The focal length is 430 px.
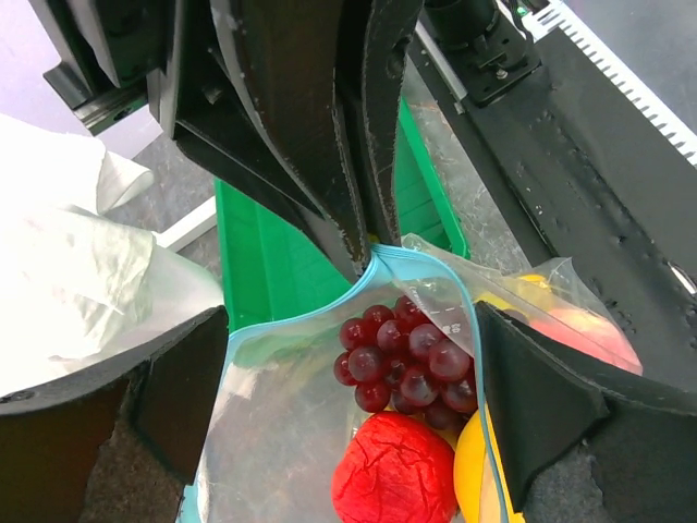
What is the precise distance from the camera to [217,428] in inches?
18.42

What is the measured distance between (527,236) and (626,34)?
0.202 meters

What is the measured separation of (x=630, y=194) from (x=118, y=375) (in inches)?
14.34

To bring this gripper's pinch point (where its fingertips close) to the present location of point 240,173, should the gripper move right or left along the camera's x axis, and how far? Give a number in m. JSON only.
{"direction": "left", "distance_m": 0.036}

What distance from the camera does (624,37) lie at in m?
0.372

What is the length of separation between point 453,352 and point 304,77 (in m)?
0.162

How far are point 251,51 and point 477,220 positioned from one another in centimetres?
35.2

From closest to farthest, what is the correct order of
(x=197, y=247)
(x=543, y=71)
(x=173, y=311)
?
(x=543, y=71), (x=173, y=311), (x=197, y=247)

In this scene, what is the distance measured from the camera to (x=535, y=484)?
0.100 m

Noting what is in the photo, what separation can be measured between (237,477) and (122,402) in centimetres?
40.8

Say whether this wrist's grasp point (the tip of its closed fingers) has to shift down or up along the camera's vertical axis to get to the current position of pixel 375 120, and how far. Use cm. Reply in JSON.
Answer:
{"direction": "up", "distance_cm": 5.3}

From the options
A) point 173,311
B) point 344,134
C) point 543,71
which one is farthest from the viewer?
point 173,311

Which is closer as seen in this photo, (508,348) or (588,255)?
(508,348)

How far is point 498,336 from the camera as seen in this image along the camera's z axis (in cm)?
12.7

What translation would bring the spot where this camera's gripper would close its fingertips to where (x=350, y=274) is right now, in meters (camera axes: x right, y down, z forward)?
(0.000, -0.015, 0.000)

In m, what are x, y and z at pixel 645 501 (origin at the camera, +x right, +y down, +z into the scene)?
(0.044, 0.036, 0.064)

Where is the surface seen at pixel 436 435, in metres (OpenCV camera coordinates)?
(0.043, 0.092, 0.226)

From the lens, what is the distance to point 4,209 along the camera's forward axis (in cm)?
24.8

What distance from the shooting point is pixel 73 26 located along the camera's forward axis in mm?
81

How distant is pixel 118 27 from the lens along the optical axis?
0.065m

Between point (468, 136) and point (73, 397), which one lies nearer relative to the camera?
point (73, 397)

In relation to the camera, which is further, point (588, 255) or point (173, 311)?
point (173, 311)

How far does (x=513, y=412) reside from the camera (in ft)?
0.373

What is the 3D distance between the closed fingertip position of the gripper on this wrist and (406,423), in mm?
104

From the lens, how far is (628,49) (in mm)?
367

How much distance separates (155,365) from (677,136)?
0.391 m

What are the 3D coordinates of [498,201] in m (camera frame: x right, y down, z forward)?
(0.130, -0.057, 0.387)
